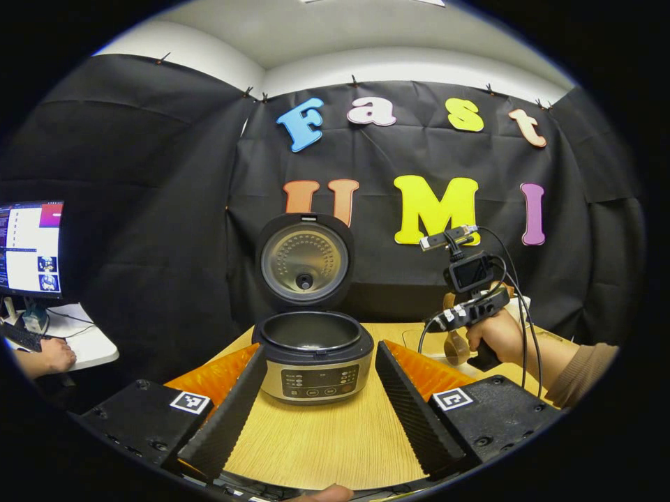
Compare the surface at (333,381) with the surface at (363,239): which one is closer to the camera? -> surface at (333,381)
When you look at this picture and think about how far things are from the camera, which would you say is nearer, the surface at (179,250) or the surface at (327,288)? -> surface at (327,288)
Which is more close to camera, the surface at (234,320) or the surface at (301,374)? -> surface at (301,374)
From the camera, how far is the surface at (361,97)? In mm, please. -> 808
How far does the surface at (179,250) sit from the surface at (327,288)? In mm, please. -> 642
